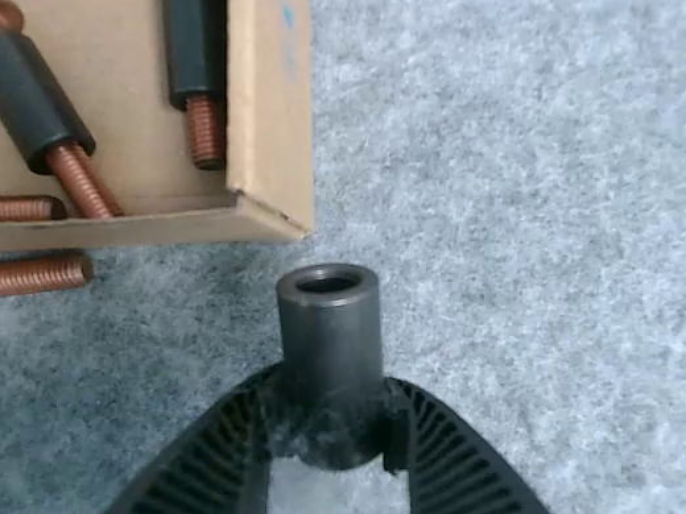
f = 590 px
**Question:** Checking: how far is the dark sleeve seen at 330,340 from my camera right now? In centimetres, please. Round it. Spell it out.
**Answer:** Ten centimetres.

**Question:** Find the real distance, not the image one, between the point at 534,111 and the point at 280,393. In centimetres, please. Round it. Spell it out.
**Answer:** Ten centimetres.

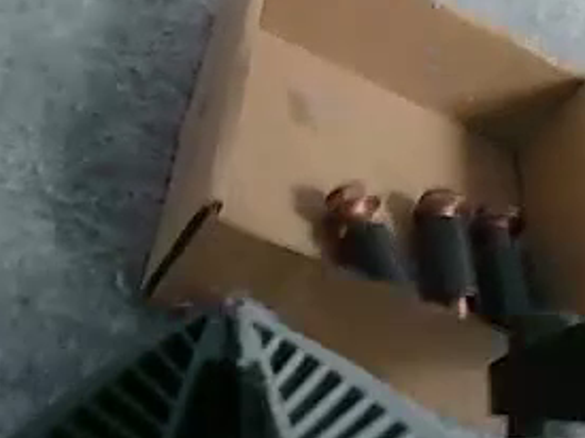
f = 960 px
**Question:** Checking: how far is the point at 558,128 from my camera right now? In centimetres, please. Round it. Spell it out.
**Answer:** Forty centimetres.

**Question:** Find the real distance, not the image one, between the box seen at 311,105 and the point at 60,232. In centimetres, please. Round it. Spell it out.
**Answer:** Thirteen centimetres.

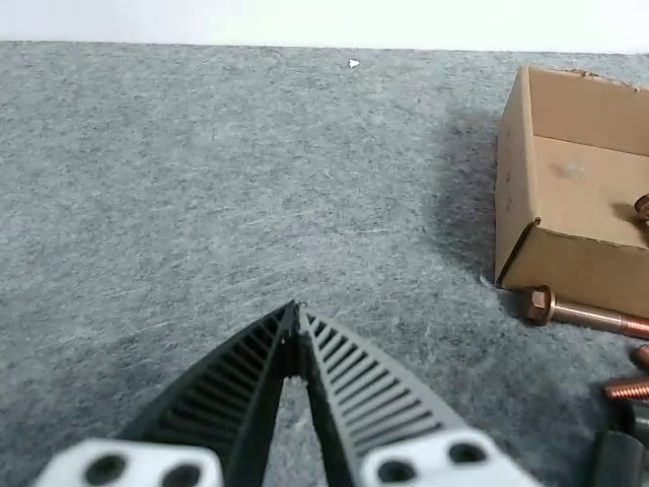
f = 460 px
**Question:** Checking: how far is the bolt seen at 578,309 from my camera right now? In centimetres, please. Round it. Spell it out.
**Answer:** Twenty-three centimetres.

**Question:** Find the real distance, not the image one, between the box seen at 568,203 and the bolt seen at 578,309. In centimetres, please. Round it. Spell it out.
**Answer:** Nine centimetres.

